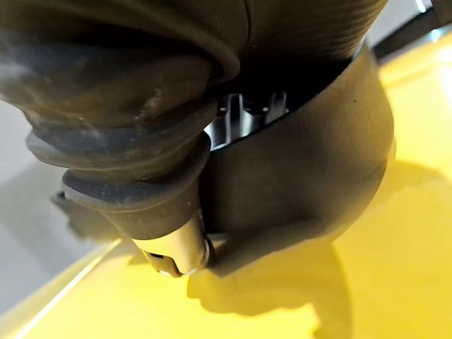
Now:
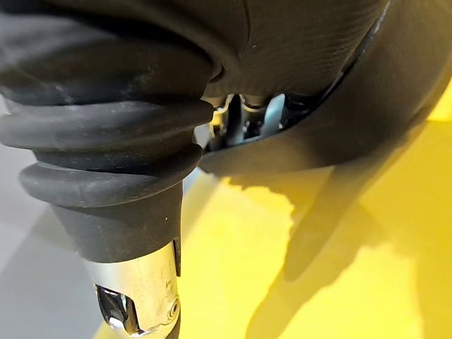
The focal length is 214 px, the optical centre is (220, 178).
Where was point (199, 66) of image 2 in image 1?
on the gripper
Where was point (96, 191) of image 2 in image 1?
moved
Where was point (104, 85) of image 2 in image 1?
on the gripper
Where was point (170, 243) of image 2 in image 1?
on the gripper
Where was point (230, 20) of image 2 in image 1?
on the gripper
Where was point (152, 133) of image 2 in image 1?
on the gripper
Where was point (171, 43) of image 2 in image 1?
on the gripper
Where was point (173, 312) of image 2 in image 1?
on the gripper
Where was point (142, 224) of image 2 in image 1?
on the gripper
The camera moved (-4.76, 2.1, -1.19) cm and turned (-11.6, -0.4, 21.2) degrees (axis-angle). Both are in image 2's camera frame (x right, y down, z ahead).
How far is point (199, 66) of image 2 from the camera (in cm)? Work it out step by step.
Same point in image 1: it moves with the camera, so can't triangulate
Estimated depth ≈ 5.2 cm
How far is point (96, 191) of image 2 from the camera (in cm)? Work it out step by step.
Same point in image 1: it moved, so can't triangulate
Estimated depth ≈ 5.2 cm
